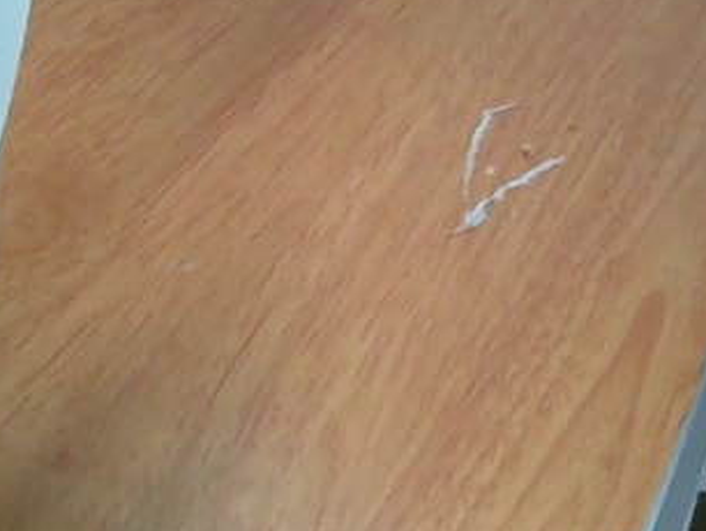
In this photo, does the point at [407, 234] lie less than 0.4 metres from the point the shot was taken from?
Yes
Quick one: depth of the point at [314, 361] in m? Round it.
0.18 metres
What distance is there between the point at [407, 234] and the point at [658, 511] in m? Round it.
0.09 metres
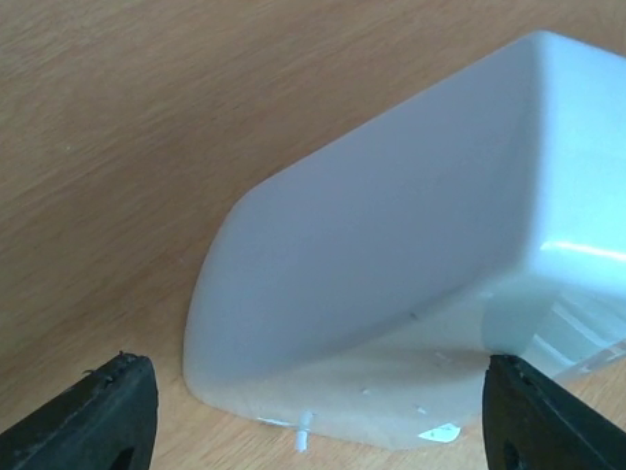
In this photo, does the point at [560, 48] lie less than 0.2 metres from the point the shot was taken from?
Yes
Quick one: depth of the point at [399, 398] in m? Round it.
0.16 metres
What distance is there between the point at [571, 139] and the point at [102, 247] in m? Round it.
0.22 metres
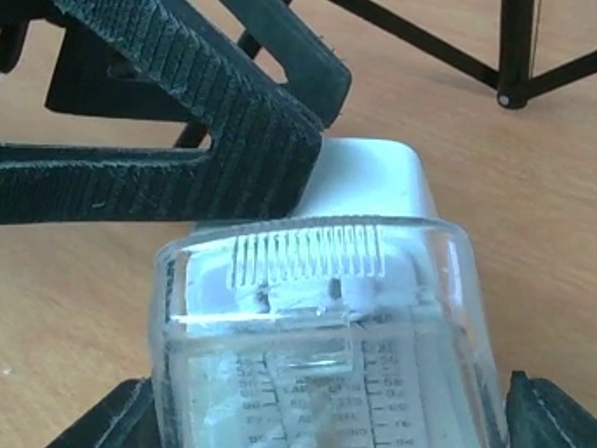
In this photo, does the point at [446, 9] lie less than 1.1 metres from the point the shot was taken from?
Yes
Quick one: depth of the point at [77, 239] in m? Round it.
0.41 metres
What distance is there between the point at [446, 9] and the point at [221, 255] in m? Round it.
0.49 metres
